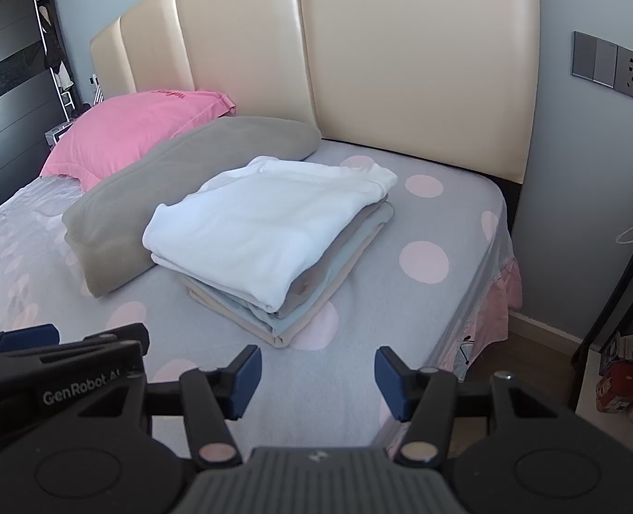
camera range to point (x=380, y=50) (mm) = 567
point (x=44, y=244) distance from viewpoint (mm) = 686
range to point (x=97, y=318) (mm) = 453
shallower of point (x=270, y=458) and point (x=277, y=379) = point (x=270, y=458)
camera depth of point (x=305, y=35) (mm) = 636
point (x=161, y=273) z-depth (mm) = 511
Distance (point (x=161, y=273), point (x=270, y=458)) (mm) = 516
